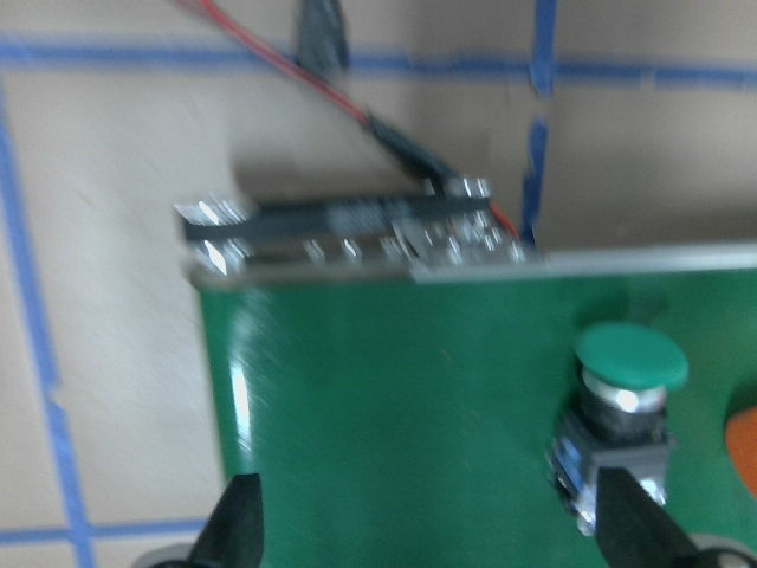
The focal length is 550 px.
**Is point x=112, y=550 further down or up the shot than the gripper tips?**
down

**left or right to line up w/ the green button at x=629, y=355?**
right

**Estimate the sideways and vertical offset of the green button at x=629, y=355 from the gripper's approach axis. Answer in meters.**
right by 0.083, then up by 0.025

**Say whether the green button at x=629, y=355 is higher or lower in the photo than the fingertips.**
higher

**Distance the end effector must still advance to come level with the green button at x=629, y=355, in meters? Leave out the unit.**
0.055

